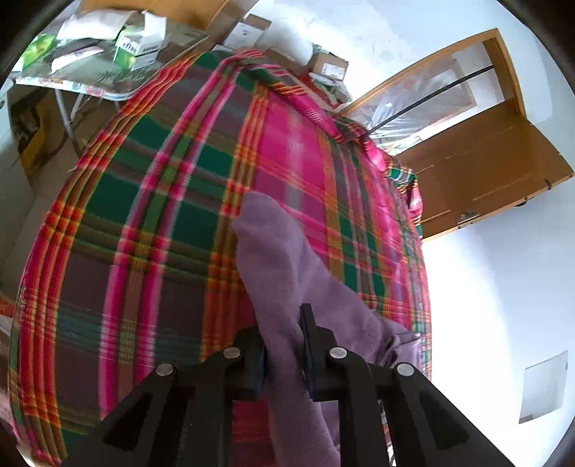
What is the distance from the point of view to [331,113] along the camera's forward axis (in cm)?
43.9

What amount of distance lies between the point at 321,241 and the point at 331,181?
123 mm

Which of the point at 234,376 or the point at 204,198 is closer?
the point at 234,376

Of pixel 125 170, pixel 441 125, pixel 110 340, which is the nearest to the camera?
pixel 110 340

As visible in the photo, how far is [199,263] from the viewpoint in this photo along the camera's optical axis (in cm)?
16.6

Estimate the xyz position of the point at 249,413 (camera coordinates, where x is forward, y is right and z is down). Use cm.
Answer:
(14.8, -3.0, 13.6)

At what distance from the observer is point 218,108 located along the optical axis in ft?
0.740

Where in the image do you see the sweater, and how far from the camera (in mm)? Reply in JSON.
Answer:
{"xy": [273, 259], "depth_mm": 116}

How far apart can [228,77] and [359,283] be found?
1.209 feet

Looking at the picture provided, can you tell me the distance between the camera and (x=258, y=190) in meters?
0.230

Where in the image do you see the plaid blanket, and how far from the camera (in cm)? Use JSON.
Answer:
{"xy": [144, 216], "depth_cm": 14.5}

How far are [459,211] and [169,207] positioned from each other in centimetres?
159.5

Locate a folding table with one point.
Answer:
[119, 92]

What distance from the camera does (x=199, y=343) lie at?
0.480 ft

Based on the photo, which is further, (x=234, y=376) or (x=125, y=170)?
(x=125, y=170)

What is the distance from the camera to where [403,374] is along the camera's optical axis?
0.063m

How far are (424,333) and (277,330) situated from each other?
53.9 centimetres

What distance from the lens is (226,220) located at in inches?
7.65

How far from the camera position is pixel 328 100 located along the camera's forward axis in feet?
3.287

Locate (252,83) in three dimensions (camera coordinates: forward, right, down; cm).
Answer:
(28.3, -5.5, -28.1)

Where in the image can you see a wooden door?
(485, 162)
